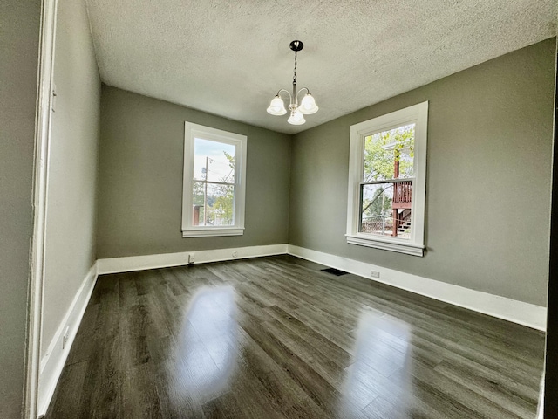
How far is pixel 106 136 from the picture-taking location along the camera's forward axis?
3154 mm

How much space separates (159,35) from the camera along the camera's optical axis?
216cm

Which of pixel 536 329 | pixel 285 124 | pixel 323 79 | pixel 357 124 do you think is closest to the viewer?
pixel 536 329

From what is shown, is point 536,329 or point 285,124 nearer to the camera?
point 536,329

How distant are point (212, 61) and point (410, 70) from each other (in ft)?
7.47

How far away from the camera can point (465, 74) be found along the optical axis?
2498mm

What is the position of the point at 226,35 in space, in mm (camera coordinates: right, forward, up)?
(-506, 2127, 1670)

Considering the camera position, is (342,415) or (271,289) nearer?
(342,415)

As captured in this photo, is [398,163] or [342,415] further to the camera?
[398,163]

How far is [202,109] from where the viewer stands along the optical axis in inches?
151

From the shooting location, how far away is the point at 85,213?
2.21 meters

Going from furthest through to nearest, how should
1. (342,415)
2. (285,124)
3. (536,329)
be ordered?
(285,124), (536,329), (342,415)

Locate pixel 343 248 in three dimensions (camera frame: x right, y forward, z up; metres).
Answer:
(1.11, 3.84, -0.67)

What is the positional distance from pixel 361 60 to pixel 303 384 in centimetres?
297

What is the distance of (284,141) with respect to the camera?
496 cm

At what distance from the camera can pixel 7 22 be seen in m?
0.67

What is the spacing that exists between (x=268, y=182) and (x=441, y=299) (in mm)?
3436

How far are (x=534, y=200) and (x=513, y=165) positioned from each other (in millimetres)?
376

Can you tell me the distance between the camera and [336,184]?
4.01m

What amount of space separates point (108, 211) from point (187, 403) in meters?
3.00

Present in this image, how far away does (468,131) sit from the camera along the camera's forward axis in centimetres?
247

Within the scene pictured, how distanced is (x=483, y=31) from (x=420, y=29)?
0.55m

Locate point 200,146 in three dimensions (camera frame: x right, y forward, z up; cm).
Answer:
(-140, 396, 113)
